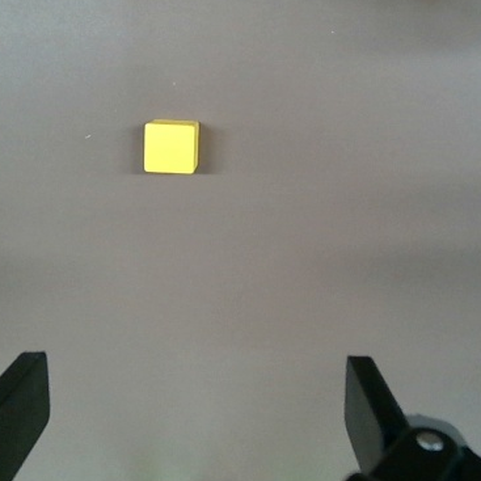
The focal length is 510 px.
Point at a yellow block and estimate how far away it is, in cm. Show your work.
Location: (171, 147)
Edges: (143, 147), (198, 147)
Size in pixels = 198 − 143 = 55 px
Actual size ≈ 5.6 cm
Distance = focal length × actual size / size in pixels = 510 × 5.6 / 55 = 51.9 cm
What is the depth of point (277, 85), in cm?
54.4
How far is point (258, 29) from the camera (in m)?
0.532
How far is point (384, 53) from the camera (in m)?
0.534
